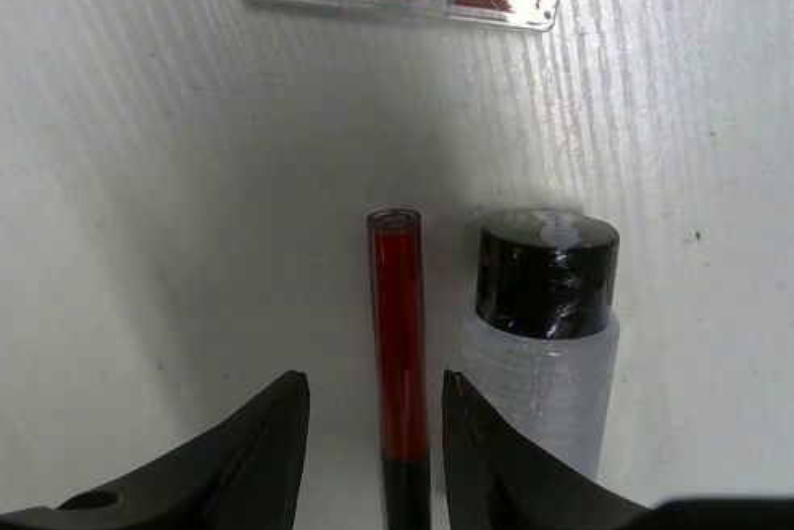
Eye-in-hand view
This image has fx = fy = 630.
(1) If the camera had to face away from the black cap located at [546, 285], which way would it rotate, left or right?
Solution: left
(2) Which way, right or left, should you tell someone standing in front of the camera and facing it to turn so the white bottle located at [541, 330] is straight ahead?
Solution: left
